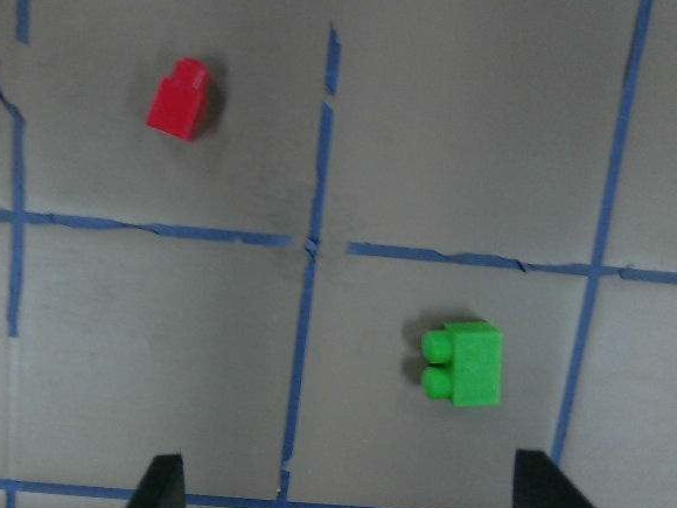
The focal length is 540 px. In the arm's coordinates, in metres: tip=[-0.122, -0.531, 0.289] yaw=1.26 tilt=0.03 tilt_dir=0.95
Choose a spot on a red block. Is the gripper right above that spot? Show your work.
Red block: pixel (178, 110)
Where the gripper would land: (310, 297)
Offset right in the image ≈ -0.095 m
Offset up in the image ≈ 0.147 m
Image right, in the arm's axes = (cos(yaw), sin(yaw)) = (cos(1.26), sin(1.26)) = (0.306, 0.952)
Image up, in the arm's axes = (-sin(yaw), cos(yaw)) = (-0.952, 0.306)
Move = offset right × image right + offset up × image up = -0.095 × (0.306, 0.952) + 0.147 × (-0.952, 0.306) = (-0.169, -0.045) m
Target = tip + move = (-0.122, -0.531) + (-0.169, -0.045) = (-0.291, -0.576) m
Length of the move = √((-0.169)² + (-0.045)²) = 0.175 m
Lined up (within 0.02 m)? 0.175 ≥ 0.02, so no
